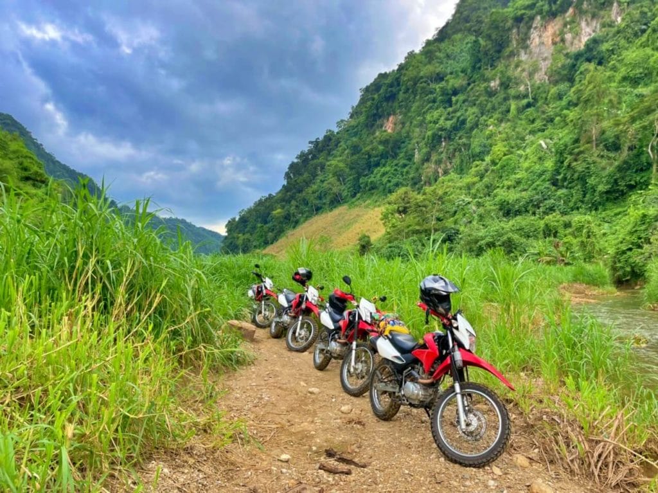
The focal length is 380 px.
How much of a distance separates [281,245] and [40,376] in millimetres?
59903

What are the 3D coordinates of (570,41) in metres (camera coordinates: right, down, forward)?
(34.94, -29.68, 55.53)

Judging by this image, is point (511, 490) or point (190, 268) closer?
point (511, 490)

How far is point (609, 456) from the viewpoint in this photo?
2.30m

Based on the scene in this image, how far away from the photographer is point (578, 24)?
180 ft

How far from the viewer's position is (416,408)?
10.1 ft

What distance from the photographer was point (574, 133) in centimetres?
3183

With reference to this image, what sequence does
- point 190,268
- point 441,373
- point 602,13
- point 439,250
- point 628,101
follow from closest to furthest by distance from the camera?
point 441,373 < point 190,268 < point 439,250 < point 628,101 < point 602,13

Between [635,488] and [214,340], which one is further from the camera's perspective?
[214,340]

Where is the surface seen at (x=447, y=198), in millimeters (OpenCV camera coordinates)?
(12172, -4882, 39375)

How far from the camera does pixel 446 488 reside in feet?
6.98

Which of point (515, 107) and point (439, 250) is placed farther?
point (515, 107)

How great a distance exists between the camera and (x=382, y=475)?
2270mm

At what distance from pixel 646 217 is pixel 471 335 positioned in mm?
14637

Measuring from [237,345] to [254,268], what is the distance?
16.9ft

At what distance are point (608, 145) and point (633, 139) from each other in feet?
9.14

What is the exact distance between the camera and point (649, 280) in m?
10.5

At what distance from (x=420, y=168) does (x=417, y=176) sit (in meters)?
1.42

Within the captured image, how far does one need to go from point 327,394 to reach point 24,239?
2757 millimetres

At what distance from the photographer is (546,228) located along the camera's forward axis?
984 inches

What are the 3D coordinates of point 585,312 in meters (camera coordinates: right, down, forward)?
(2.71, 0.69, 4.06)

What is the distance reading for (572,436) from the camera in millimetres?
2402

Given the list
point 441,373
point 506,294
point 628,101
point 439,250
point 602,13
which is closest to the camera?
point 441,373
